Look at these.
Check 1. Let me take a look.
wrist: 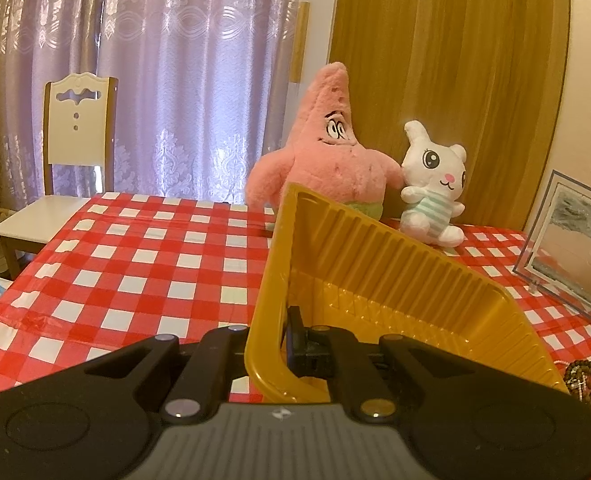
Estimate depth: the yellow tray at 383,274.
0.271 m.
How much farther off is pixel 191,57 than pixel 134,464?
1.073 m.
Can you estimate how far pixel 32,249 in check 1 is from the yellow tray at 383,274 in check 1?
1.172 m.
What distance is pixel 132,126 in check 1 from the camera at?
1.190 m.
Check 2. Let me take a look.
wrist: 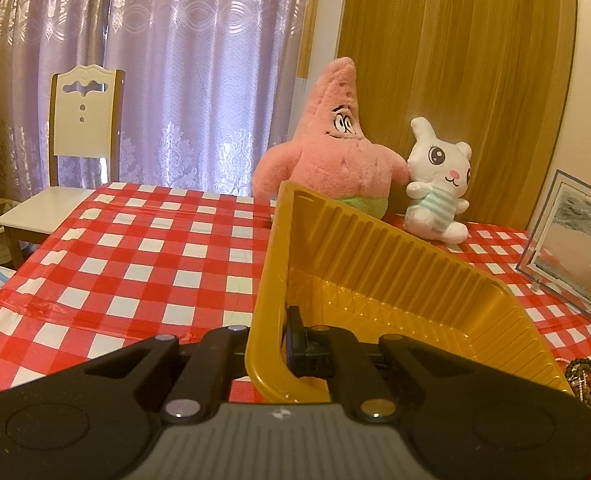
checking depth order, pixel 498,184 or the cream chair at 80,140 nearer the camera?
Pixel 498,184.
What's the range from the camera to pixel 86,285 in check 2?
0.279 m.
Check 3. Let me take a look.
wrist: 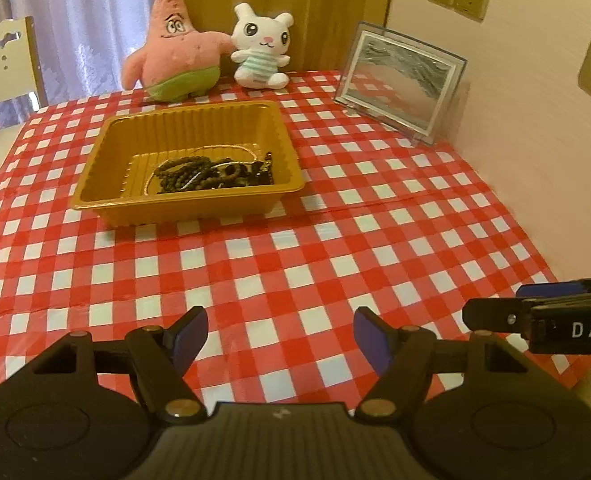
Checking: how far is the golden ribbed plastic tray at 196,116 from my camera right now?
0.457 m.
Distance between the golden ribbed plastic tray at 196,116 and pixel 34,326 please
0.362 m.
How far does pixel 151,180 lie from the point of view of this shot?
0.431 m.
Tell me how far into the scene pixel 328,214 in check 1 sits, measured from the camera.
0.256 m.
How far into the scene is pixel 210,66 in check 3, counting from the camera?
0.557 m.
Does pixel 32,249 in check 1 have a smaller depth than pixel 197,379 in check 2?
No.
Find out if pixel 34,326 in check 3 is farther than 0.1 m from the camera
Yes.
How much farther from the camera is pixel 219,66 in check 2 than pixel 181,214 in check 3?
0.782 m.
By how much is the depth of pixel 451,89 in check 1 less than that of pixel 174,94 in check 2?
0.709 m.
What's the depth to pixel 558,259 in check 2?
0.383 m.
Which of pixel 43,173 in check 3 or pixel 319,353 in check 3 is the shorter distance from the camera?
Pixel 319,353 in check 3.
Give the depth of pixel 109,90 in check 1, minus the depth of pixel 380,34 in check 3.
0.541 m.
